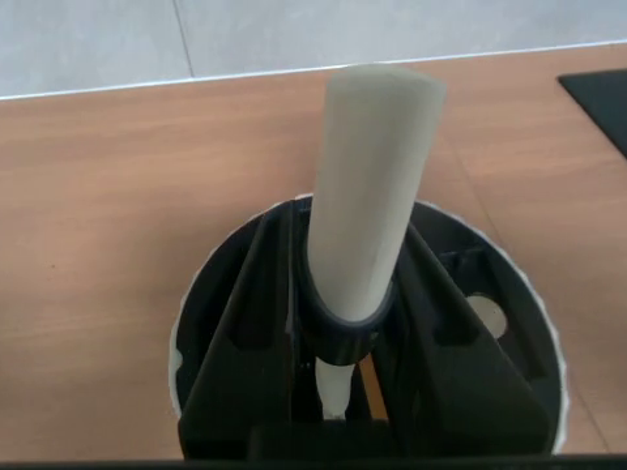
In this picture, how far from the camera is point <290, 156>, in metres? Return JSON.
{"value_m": 0.507}
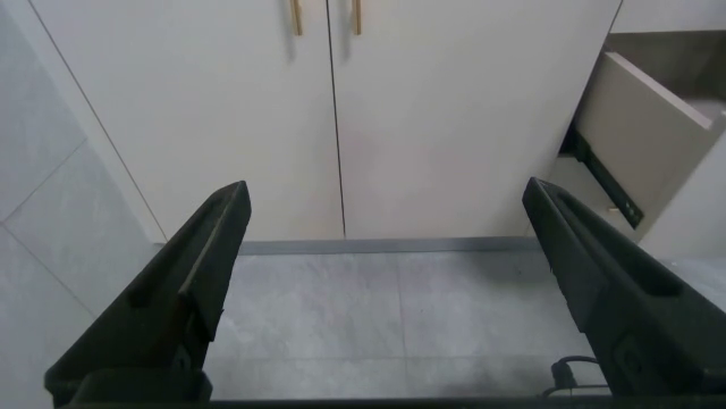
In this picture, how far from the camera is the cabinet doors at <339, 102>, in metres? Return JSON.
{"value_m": 0.612}
